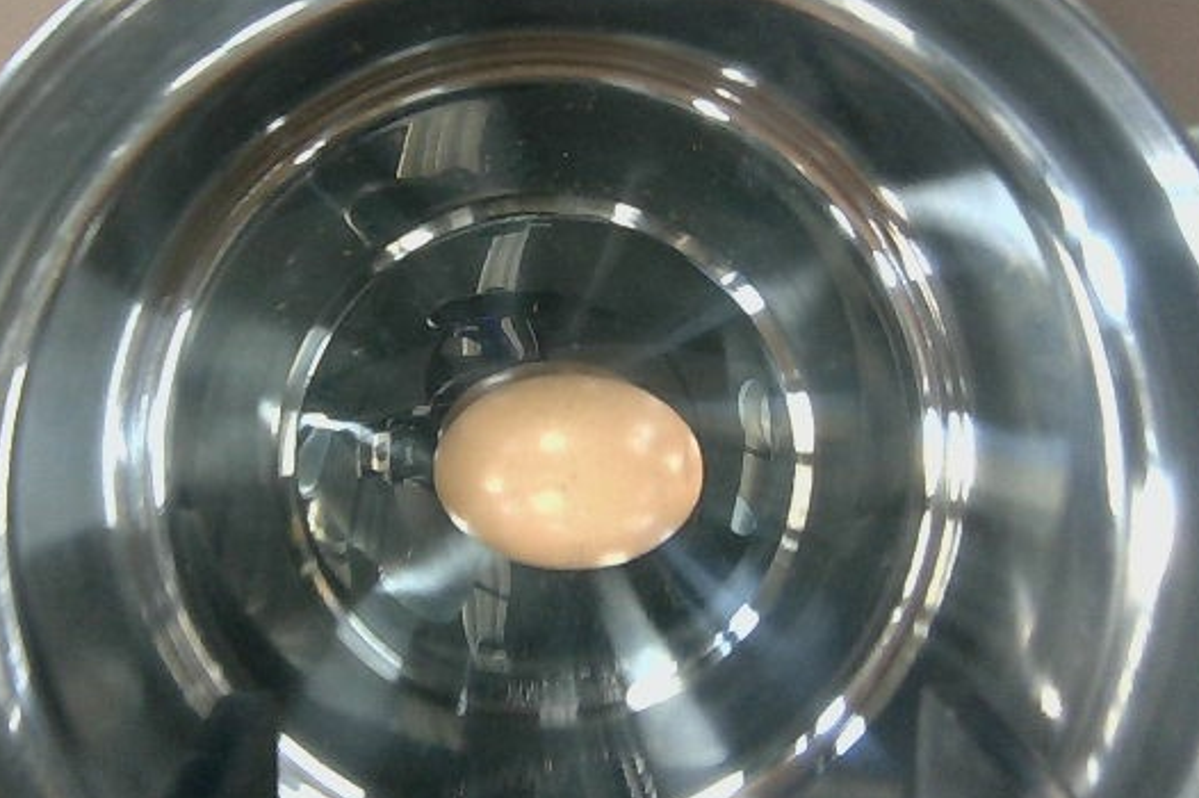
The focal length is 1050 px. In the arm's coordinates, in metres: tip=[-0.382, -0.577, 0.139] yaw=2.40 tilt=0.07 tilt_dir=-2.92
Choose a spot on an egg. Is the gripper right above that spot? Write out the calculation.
Egg: pixel (566, 468)
Going straight down, the gripper lands at: (552, 583)
Offset right in the picture ~ 0.002 m
Offset up in the picture ~ 0.026 m
Picture right, in the arm's axes = (cos(yaw), sin(yaw)) = (cos(2.40), sin(2.40)) = (-0.737, 0.675)
Picture up, in the arm's axes = (-sin(yaw), cos(yaw)) = (-0.675, -0.737)
Move = offset right * picture right + offset up * picture up = 0.002 * (-0.737, 0.675) + 0.026 * (-0.675, -0.737) = (-0.019, -0.018) m
New position = tip + move = (-0.382, -0.577) + (-0.019, -0.018) = (-0.401, -0.595) m
Length of the move = sqrt((-0.019)**2 + (-0.018)**2) = 0.026 m
Lined up (within 0.02 m)? 0.026 >= 0.02, so no
